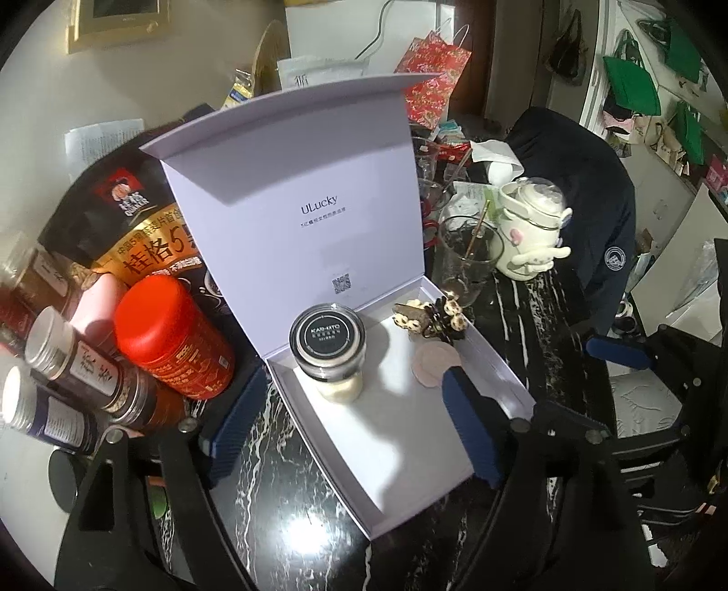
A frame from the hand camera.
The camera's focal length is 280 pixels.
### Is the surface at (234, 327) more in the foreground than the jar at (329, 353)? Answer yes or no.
no

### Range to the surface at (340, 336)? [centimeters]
roughly 21.8 cm

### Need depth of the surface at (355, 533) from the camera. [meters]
roughly 0.223 m

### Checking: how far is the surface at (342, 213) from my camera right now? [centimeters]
roughly 23.9 cm

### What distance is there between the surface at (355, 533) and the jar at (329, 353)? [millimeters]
roughly 218 mm

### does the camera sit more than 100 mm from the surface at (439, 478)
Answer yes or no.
yes

